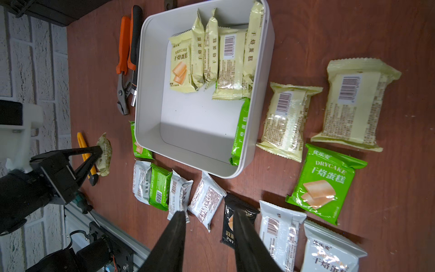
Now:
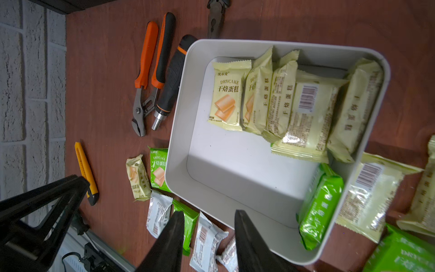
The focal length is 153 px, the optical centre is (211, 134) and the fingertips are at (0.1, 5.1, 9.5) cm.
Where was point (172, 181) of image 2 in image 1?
[144, 143]
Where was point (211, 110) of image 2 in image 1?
[170, 77]
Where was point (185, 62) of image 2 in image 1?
[141, 37]
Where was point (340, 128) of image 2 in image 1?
[245, 61]
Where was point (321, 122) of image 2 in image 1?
[241, 64]
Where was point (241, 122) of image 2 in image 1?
[192, 82]
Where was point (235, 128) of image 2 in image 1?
[190, 89]
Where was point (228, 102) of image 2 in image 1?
[182, 67]
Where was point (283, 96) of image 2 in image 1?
[211, 48]
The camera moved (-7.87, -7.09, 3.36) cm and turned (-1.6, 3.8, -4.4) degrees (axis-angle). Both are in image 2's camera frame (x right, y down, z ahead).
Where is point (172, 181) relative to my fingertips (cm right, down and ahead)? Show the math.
In image 1: (144, 143)
Lens distortion: small
Corrected for the turn = (144, 143) rotated by (1.6, -3.8, 4.4) degrees = (131, 133)
Shift in y = 133 - 181 = -48 px
Pixels from centre = 133 - 134 = -1 px
Depth = (focal length × move down - pixels from centre × move ahead) / shift = (153 × (-7.09) - (-1) × 3.36) / (-48) = (-1084.77 - (-3.36)) / (-48) = -1081.41 / (-48) = 22.5 cm
Right of the camera ≈ -5.9 cm
Down from the camera ≈ 6.5 cm
Offset = (right, down, depth) - fingertips = (-5.9, 6.5, 22.5) - (0.1, 5.1, 9.5) = (-6.0, 1.4, 13.0) cm
Is that point where the fingertips would close? no
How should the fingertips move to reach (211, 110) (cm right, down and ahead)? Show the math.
In image 1: (170, 77)
Lens distortion: small
Corrected for the turn = (170, 77) rotated by (1.6, -3.8, 4.4) degrees = (163, 67)
Shift in x = 163 - 211 = -48 px
Pixels from centre = 163 - 211 = -48 px
Depth = (focal length × move right - pixels from centre × move ahead) / shift = (153 × (-7.87) - (-48) × 3.36) / (-48) = (-1204.11 - (-161.28)) / (-48) = -1042.83 / (-48) = 21.7 cm
Right of the camera ≈ 0.0 cm
Down from the camera ≈ -3.2 cm
Offset = (right, down, depth) - fingertips = (0.0, -3.2, 21.7) - (0.1, 5.1, 9.5) = (-0.1, -8.3, 12.2) cm
Is that point where the fingertips would close? no
